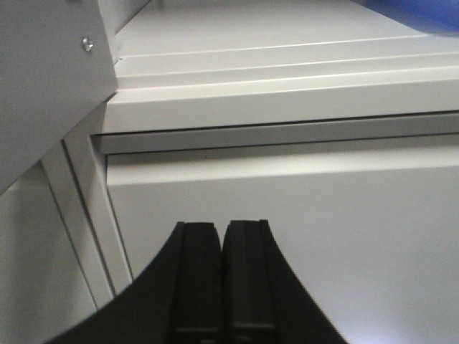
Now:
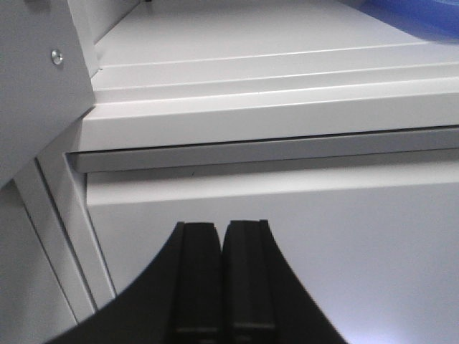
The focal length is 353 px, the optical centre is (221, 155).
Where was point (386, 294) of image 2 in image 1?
[387, 275]
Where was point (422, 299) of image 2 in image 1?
[421, 281]
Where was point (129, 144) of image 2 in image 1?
[147, 127]
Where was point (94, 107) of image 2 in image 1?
[116, 92]
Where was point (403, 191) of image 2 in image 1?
[402, 174]
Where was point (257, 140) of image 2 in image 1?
[266, 124]
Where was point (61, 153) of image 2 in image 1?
[86, 135]
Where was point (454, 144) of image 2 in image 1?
[450, 129]
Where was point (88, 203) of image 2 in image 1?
[108, 183]
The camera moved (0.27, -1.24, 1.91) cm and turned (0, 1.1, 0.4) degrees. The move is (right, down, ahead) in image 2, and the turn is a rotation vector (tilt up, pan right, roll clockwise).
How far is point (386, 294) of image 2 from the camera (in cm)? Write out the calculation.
Match in image 1: (387, 275)
Lens distortion: small
With the camera's turn undone = (387, 275) rotated by (0, -1.1, -0.4) degrees = (380, 273)
Parallax in y = 273 - 294 = -21 px
Pixels from centre = 273 - 155 = 118 px
Depth = (focal length * move down - pixels from centre * move ahead) / parallax = (353 * (-1.24) - 118 * 1.91) / (-21) = (-437.72 - 225.38) / (-21) = -663.1 / (-21) = 31.6 cm
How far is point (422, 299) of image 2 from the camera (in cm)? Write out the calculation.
Match in image 1: (421, 281)
Lens distortion: small
With the camera's turn undone = (421, 281) rotated by (0, -1.1, -0.4) degrees = (413, 278)
Parallax in y = 278 - 299 = -21 px
Pixels from centre = 278 - 155 = 123 px
Depth = (focal length * move down - pixels from centre * move ahead) / parallax = (353 * (-1.24) - 123 * 1.91) / (-21) = (-437.72 - 234.93) / (-21) = -672.65 / (-21) = 32.0 cm
